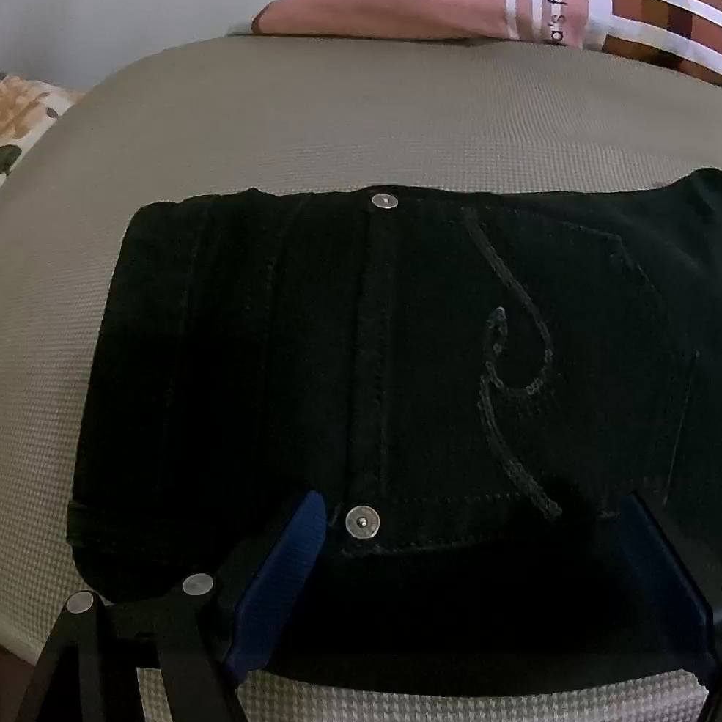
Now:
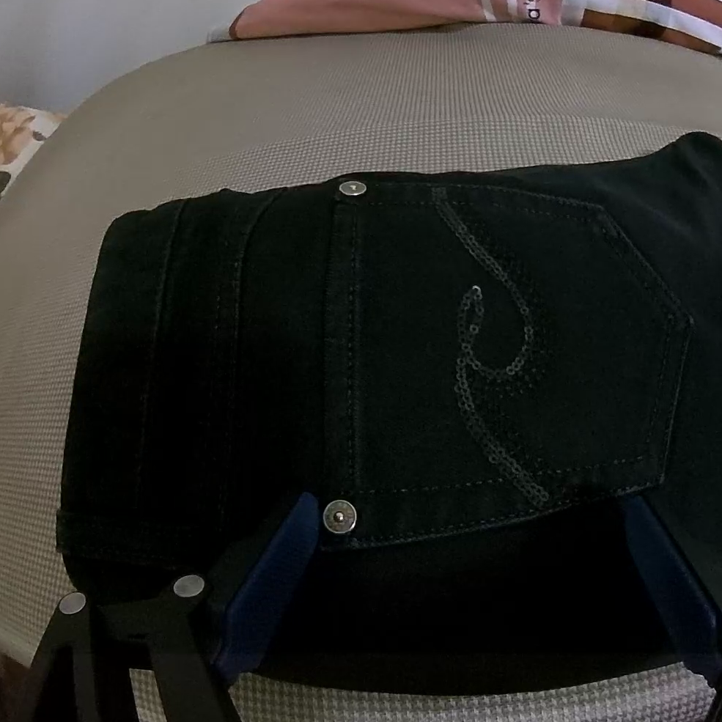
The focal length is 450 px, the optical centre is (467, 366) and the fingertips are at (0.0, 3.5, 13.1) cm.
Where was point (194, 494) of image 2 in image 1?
[217, 495]
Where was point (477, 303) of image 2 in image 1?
[501, 324]
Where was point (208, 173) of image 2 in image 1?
[228, 170]
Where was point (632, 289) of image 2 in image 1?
[644, 319]
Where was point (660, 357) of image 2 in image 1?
[668, 387]
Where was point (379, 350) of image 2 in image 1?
[407, 363]
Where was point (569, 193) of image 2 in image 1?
[591, 222]
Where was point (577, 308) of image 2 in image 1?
[594, 335]
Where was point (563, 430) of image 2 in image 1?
[576, 450]
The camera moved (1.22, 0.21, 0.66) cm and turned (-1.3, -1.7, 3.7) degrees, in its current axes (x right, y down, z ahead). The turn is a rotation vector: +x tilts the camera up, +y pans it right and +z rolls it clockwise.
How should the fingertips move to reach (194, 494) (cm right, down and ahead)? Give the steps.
Match in image 1: (217, 495)
Lens distortion: too large to triangulate
Depth ≈ 11.1 cm
Right of the camera ≈ -8.1 cm
Down from the camera ≈ 3.8 cm
Offset = (right, down, depth) - fingertips = (-8.1, 3.8, 11.1) - (0.0, 3.5, 13.1) = (-8.1, 0.3, -2.0) cm
Would the fingertips close on that exact spot? no
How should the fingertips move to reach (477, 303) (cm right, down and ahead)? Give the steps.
Match in image 1: (501, 324)
Lens distortion: small
With the camera's turn undone = (501, 324) rotated by (1.3, 1.7, -3.7) degrees = (511, 311)
Disparity in x = 511 - 477 = 34 px
Pixels from centre = 511 - 467 = 44 px
Depth = (focal length × move right - pixels from centre × move ahead) / disparity = (450 × 1.22 - 44 × 0.66) / 34 = (549 - 29.04) / 34 = 519.96 / 34 = 15.3 cm
Right of the camera = (x - centre x) × depth / focal length = (477 - 467) × 15.3 / 450 = 0.3 cm
Down from the camera = (y - centre y) × depth / focal length = (303 - 366) × 15.3 / 450 = -2.1 cm
Offset = (right, down, depth) - fingertips = (0.3, -2.1, 15.3) - (0.0, 3.5, 13.1) = (0.3, -5.6, 2.2) cm
Would the fingertips close on that exact spot? no
